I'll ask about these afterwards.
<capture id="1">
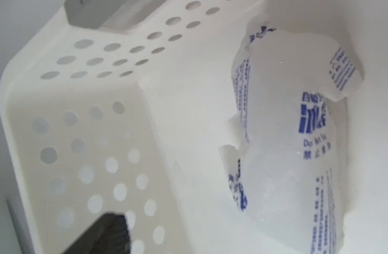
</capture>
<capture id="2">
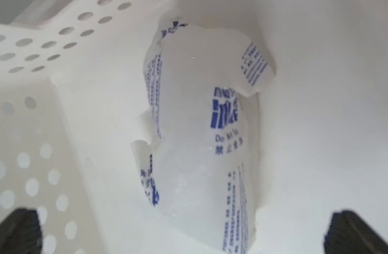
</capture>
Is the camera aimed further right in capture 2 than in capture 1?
yes
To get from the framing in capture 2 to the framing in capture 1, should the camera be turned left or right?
left
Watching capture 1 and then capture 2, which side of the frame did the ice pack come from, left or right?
right
